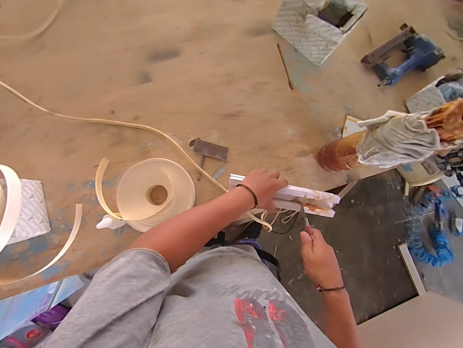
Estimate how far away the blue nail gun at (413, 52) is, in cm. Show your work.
Opposite edges: (377, 85), (435, 44)
Real size: about 21.9 cm
Size in pixels = sqrt((435 - 377)^2 + (85 - 44)^2) = 71 px
Focal length: about 200 px
Distance from the camera = focal length * real size / size in pixels = 200 * 21.9 / 71 = 61.7 cm
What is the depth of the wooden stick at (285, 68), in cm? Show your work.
Opposite edges: (276, 44), (292, 90)
Real size: about 15.0 cm
Size in pixels = sqrt((292 - 276)^2 + (90 - 44)^2) = 49 px
Distance from the camera = focal length * real size / size in pixels = 200 * 15.0 / 49 = 61.2 cm
